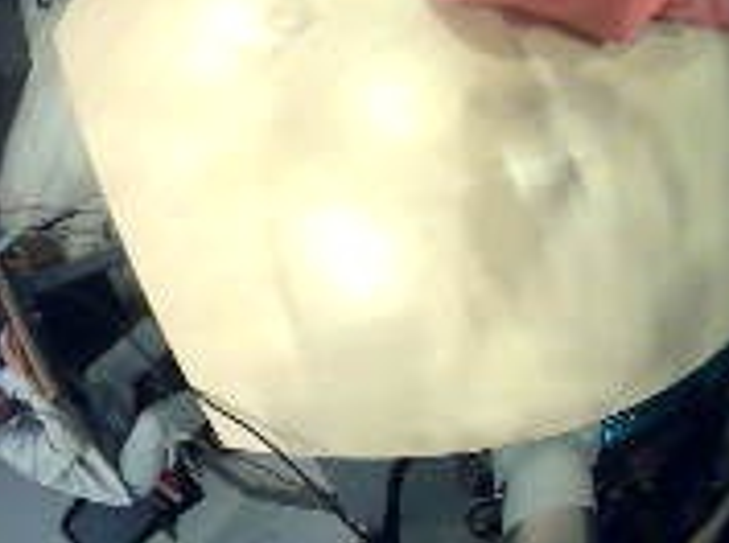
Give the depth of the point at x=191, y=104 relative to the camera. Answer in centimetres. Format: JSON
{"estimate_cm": 24.7}

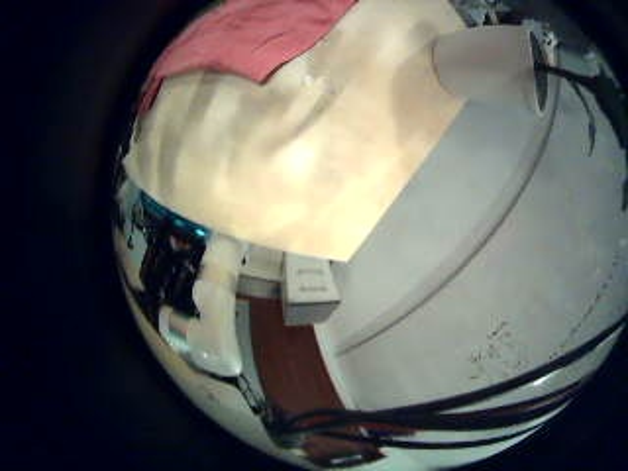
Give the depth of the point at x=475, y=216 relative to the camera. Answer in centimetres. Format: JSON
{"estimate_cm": 60.1}

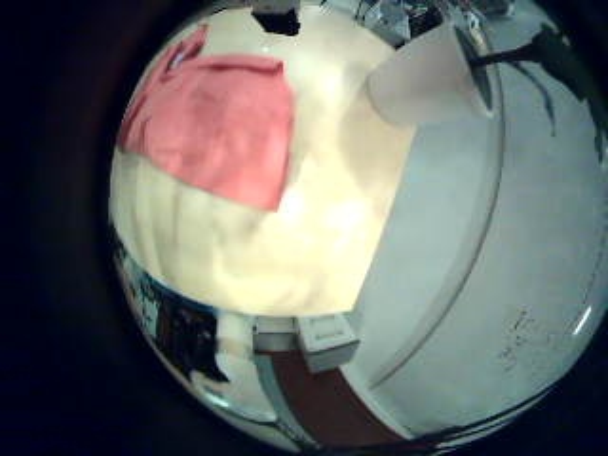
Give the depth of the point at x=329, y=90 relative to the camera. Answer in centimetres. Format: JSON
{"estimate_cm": 22.7}

